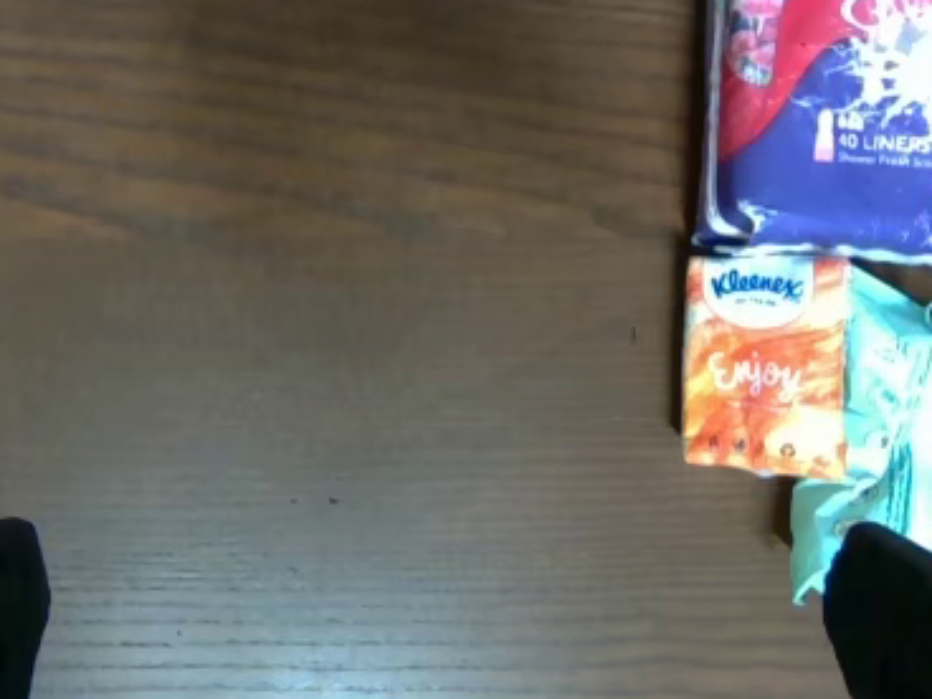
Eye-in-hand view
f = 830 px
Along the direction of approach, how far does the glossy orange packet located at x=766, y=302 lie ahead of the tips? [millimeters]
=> 178 millimeters forward.
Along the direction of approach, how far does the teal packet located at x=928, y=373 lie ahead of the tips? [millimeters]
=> 171 millimeters forward.
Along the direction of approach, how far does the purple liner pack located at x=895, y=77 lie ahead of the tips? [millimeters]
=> 195 millimeters forward.
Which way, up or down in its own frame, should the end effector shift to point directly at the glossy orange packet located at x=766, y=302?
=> It's down.
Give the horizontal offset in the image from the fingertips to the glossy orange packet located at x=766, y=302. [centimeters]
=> 11.4 centimeters to the right, more or less.
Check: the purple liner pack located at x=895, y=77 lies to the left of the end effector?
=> Nope
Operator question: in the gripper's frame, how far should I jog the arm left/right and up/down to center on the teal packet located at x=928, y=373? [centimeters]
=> You'd move 17.3 centimeters to the right and 8.3 centimeters down.
